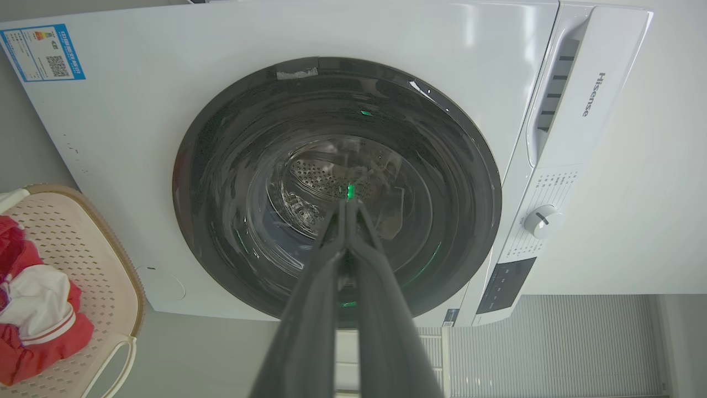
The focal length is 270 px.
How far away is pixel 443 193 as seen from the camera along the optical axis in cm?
40.0

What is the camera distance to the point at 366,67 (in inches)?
11.96

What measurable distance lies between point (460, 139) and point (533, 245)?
0.296 meters

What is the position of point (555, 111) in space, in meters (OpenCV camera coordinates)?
(0.274, -0.105, 0.355)

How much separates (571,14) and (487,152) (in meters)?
0.176

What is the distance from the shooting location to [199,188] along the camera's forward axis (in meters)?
0.395

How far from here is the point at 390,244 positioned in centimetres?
49.5

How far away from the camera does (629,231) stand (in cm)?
62.4

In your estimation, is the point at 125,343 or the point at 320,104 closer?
the point at 320,104

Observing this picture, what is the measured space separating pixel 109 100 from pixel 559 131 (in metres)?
0.636

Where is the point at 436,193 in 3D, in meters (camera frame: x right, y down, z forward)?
(0.126, 0.005, 0.407)

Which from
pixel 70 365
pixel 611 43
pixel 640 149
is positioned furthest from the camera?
pixel 640 149

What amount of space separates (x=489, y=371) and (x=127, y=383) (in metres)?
1.379

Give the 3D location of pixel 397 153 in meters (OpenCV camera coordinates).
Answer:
(0.066, -0.053, 0.391)

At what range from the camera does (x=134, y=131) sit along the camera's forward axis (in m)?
0.392

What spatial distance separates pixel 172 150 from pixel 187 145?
0.213 feet

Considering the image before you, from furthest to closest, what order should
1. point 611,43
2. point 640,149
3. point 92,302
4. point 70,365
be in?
point 640,149 > point 92,302 > point 70,365 > point 611,43

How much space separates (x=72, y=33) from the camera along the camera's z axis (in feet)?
1.070

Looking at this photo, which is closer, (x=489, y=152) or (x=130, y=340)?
(x=489, y=152)

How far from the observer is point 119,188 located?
0.451 m

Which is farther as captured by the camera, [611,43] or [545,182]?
[545,182]

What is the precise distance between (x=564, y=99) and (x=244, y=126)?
16.47 inches

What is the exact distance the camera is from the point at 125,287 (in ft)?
1.442
